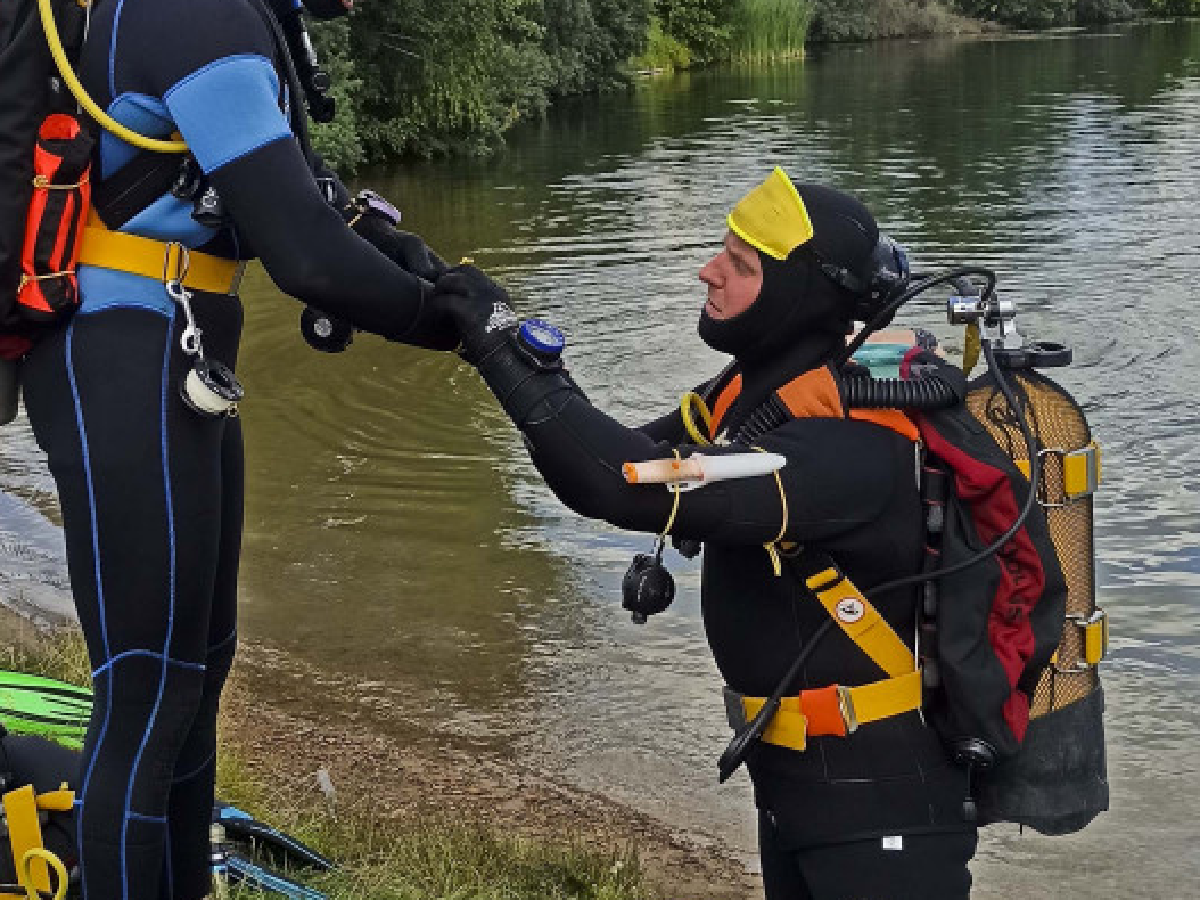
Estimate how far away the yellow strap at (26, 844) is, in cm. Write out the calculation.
Edges: (12, 791), (29, 892)
Actual size ≈ 22.7 cm
Size in pixels = √((29 − 12)² + (892 − 791)²) = 102 px
Focal length ≈ 1750 px
Depth = focal length × actual size ÷ size in pixels = 1750 × 22.7 ÷ 102 = 389.5 cm
